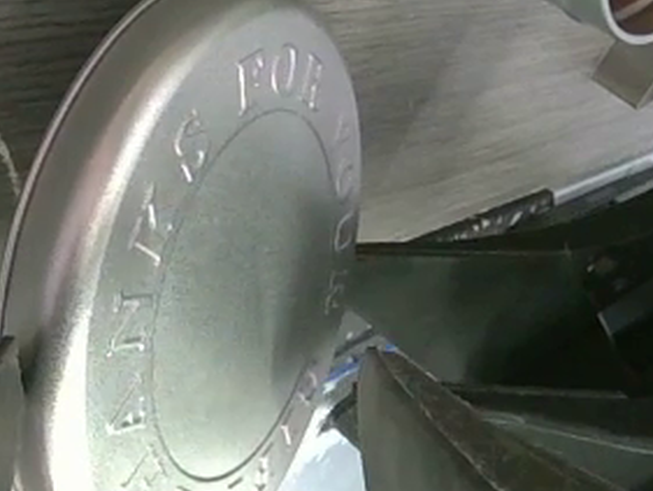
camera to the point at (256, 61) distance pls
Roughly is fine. 18 cm
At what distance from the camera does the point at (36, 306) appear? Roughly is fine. 14 cm
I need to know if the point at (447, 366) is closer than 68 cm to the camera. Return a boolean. True
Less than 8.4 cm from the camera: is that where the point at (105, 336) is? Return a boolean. False
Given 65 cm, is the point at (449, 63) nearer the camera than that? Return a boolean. True
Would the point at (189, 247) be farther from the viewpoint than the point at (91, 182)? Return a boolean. True
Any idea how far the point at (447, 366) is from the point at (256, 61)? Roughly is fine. 15 cm
